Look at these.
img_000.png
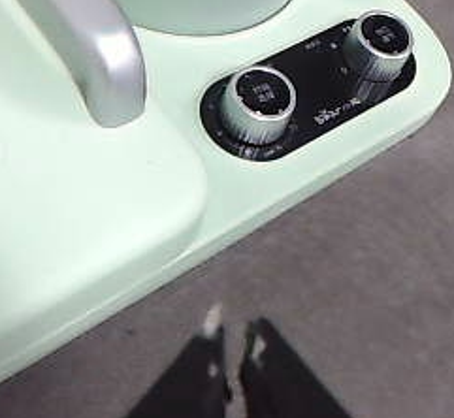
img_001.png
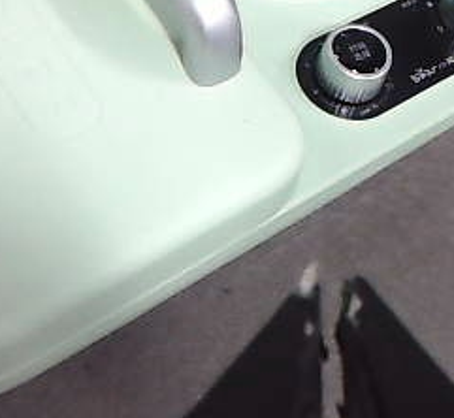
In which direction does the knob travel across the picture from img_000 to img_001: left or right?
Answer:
Right
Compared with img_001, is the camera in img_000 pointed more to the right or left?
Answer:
Right
